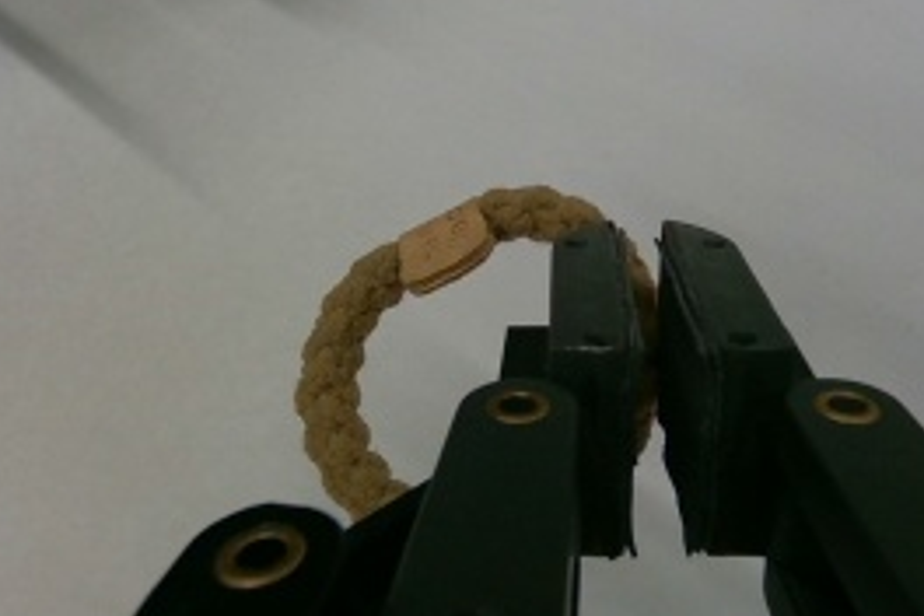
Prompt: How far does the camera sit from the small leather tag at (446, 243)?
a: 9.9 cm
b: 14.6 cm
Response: a: 9.9 cm

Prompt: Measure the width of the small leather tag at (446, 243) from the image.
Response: 1.2 cm

